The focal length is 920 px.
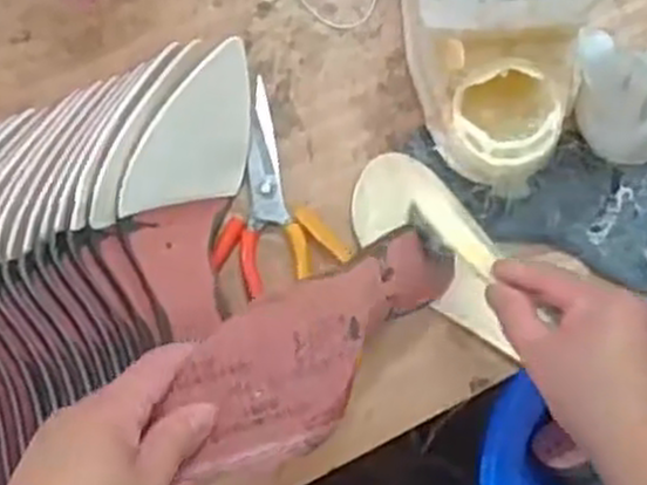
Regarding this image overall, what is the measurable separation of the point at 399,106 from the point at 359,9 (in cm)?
7.2

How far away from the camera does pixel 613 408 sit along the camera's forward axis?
43.4cm

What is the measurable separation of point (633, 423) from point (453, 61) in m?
0.25

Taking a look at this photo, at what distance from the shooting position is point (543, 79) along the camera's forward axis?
0.56 metres

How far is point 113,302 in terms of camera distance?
55.5 cm

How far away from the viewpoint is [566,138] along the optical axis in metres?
0.60

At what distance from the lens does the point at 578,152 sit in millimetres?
602

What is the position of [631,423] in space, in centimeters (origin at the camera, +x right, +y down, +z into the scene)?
(14.6, 8.5, 42.7)

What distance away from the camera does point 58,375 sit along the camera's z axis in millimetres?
551

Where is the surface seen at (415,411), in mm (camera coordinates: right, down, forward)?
(61, 110, 598)

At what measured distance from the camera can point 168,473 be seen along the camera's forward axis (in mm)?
417

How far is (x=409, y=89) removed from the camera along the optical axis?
61.1 centimetres

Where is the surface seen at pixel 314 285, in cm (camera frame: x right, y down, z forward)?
(-0.4, 2.2, 48.3)

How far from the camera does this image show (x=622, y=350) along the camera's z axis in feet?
1.43

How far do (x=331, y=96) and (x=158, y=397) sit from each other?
26.6 centimetres
